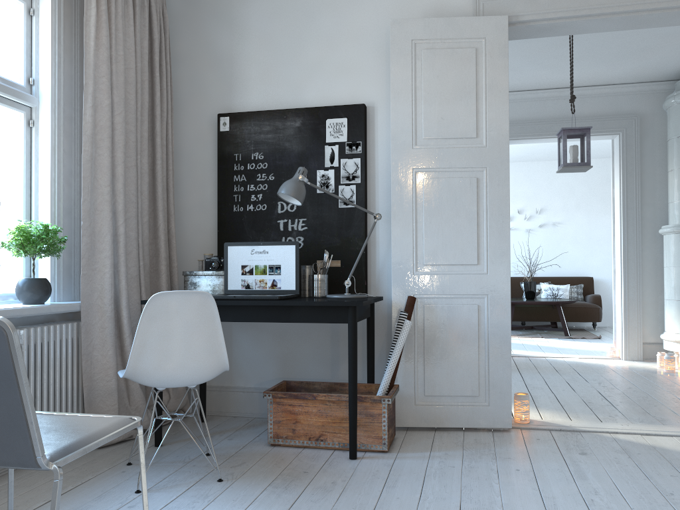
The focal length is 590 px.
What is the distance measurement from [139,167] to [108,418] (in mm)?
1955

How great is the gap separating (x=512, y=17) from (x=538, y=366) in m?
3.42

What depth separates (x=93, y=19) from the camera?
2.98m

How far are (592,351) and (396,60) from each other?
4694 millimetres

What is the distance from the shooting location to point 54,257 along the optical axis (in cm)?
304

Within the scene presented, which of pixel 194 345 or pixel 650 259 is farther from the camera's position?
pixel 650 259

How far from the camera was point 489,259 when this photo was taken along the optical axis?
10.9ft

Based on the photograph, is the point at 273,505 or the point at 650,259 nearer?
the point at 273,505

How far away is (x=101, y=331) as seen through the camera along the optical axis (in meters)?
3.04

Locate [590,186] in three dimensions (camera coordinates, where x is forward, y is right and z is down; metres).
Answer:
(9.86, 4.19, -1.33)

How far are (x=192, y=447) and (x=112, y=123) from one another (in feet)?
5.75

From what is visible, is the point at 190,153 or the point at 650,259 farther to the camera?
the point at 650,259

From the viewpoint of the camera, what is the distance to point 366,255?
11.5 feet

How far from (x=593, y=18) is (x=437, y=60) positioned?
2.94 ft

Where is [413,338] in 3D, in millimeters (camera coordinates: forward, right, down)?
(3334, 416, 411)

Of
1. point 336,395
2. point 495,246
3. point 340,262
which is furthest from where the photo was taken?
point 340,262

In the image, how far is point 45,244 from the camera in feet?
9.09

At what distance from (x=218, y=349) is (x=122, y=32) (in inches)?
74.0

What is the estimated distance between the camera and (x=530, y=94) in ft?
20.3

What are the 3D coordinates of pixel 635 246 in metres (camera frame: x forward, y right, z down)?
(5.98, 3.00, -0.19)

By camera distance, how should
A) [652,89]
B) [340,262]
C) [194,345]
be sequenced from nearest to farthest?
[194,345] → [340,262] → [652,89]

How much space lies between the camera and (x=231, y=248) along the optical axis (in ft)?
11.0

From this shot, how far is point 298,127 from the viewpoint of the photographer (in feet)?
11.8
